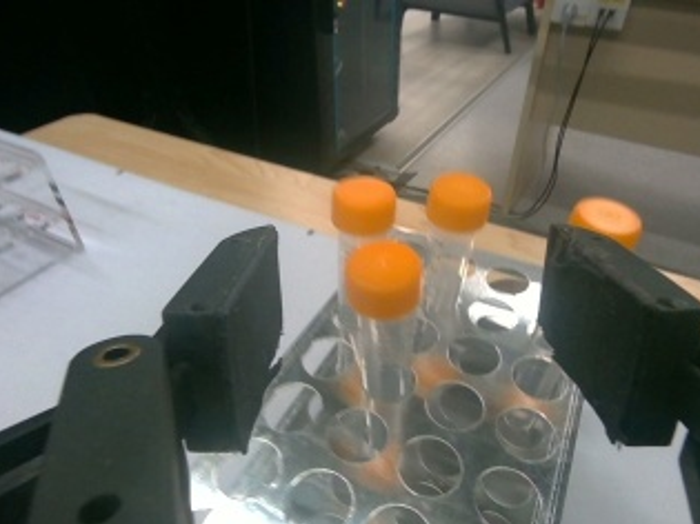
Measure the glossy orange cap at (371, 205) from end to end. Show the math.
Physical size: about 2.0 cm
Endpoints: (332, 205), (394, 205)
Size in the image = 394 - 332 = 62 px
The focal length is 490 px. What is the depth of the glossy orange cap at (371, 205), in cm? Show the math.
Distance from the camera = focal length * physical size / size in the image = 490 * 2.0 / 62 = 15.8 cm
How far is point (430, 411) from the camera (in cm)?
15.6
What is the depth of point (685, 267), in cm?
141.1
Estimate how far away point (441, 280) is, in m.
0.182
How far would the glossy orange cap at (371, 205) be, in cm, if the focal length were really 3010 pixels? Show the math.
Distance from the camera = focal length * physical size / size in the image = 3010 * 2.0 / 62 = 97.1 cm
